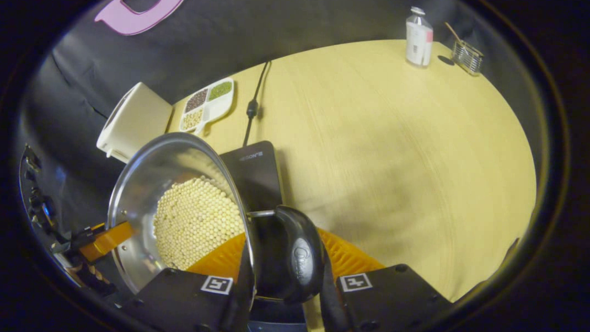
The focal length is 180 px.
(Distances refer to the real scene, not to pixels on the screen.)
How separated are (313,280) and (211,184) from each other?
17.9cm

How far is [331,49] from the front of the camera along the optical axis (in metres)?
0.377

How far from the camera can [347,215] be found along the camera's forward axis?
21.4 centimetres

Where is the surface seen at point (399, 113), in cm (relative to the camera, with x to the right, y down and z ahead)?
(18.2, -9.8, 25.3)

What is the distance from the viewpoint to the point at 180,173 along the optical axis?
0.211 m

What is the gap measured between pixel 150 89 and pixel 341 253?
56.7 centimetres

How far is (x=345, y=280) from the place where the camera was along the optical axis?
65 mm

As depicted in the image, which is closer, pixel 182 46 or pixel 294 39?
pixel 182 46

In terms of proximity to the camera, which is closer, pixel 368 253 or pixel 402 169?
pixel 368 253

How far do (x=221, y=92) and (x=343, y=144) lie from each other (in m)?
0.314

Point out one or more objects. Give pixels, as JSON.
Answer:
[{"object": "small bottle", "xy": [418, 37]}, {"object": "wire holder", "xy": [467, 56]}]

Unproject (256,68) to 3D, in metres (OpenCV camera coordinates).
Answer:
(-0.101, -0.305, 0.407)

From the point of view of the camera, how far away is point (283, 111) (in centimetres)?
31.4

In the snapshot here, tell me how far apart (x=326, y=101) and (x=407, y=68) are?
0.801 ft

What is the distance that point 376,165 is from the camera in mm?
231

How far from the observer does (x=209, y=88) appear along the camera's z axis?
0.384 m

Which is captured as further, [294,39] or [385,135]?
[294,39]

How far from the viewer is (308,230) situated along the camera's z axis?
11.0cm
